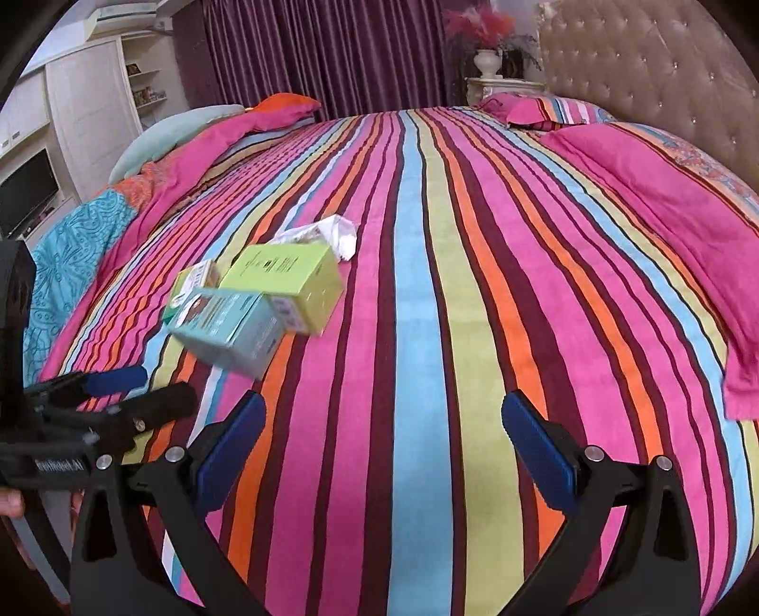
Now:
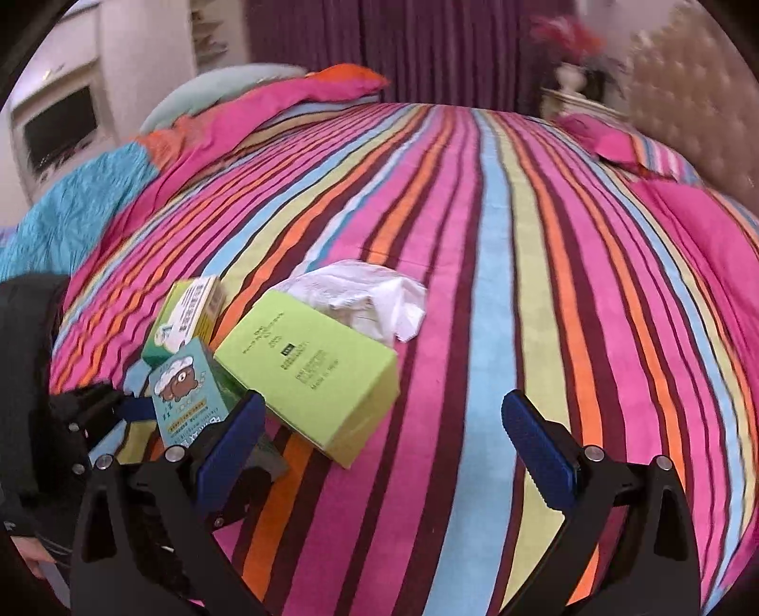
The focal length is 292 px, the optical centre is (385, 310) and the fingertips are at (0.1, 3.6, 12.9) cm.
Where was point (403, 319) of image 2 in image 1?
[344, 244]
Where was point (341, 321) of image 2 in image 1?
[300, 244]
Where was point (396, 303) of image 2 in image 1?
[332, 229]
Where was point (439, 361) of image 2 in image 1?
[373, 266]
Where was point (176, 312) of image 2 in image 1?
[185, 285]
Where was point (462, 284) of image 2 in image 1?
[386, 225]
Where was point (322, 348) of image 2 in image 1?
[288, 256]
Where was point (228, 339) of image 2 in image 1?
[228, 273]
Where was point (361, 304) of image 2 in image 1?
[313, 234]
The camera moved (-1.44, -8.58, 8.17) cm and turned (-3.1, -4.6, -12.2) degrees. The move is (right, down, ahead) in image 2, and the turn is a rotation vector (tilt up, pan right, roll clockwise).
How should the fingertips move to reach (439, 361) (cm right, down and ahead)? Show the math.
In image 1: (373, 266)
Lens distortion: small
With the camera's turn undone = (373, 266) rotated by (3.1, 4.6, 12.2) degrees = (408, 251)
Parallax in y = 251 − 361 = -110 px
Pixels from centre = 251 − 310 = -59 px
Depth = (focal length × move down − pixels from centre × move ahead) / parallax = (292 × (-8.58) − (-59) × 8.17) / (-110) = (-2505.36 − (-482.03)) / (-110) = -2023.33 / (-110) = 18.4 cm
Right of the camera = (x − centre x) × depth / focal length = (439 − 385) × 18.4 / 292 = 3.4 cm
Down from the camera = (y − centre y) × depth / focal length = (361 − 310) × 18.4 / 292 = 3.2 cm
From the fingertips = (right, down, depth) − fingertips = (3.4, 3.2, 18.4) − (0.1, 3.6, 12.9) = (3.3, -0.4, 5.5) cm
Would the fingertips close on that exact spot? no
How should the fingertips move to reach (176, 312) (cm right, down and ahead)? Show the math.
In image 1: (185, 285)
Lens distortion: too large to triangulate
Depth ≈ 19.3 cm
Right of the camera ≈ -17.1 cm
Down from the camera ≈ 0.1 cm
From the fingertips = (right, down, depth) − fingertips = (-17.1, 0.1, 19.3) − (0.1, 3.6, 12.9) = (-17.2, -3.5, 6.4) cm
Would the fingertips close on that exact spot? no
